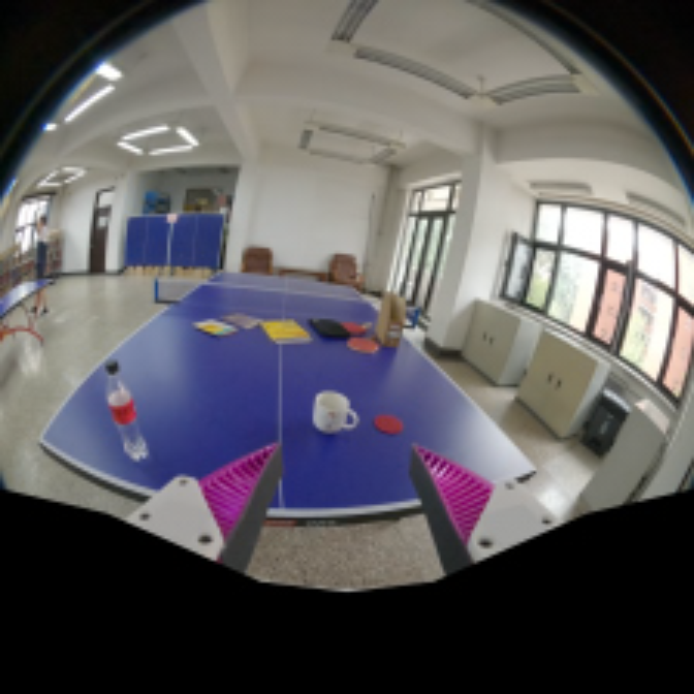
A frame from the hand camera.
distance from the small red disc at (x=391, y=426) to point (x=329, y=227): 6.53 meters.
